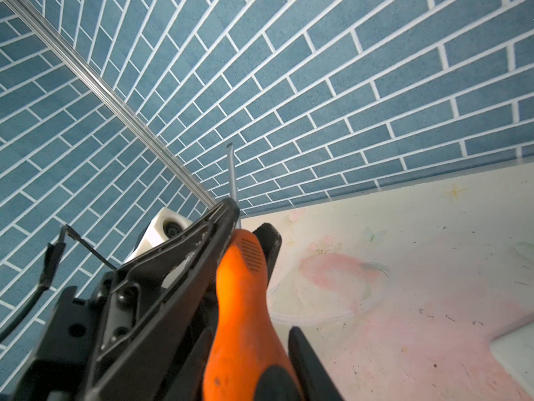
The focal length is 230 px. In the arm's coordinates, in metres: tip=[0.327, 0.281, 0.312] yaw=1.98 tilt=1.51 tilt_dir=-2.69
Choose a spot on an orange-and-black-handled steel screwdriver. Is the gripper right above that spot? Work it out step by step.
Orange-and-black-handled steel screwdriver: at (248, 368)
Where the gripper would land: below the picture
Gap right in the picture ≈ 0.017 m
Gap up in the picture ≈ -0.024 m (measured in the arm's xy plane; from this camera angle, the point appears above the landing spot)
Picture right, in the arm's axes = (cos(yaw), sin(yaw)) = (cos(1.98), sin(1.98)) = (-0.398, 0.917)
Picture up, in the arm's axes = (-sin(yaw), cos(yaw)) = (-0.917, -0.398)
Move = gap right * picture right + gap up * picture up = 0.017 * (-0.398, 0.917) + (-0.024) * (-0.917, -0.398) = (0.015, 0.025) m
Target = tip + move = (0.327, 0.281) + (0.015, 0.025) = (0.342, 0.306) m
Length of the move = sqrt(0.015^2 + 0.025^2) = 0.029 m
Lined up (within 0.02 m)? 0.029 >= 0.02, so no
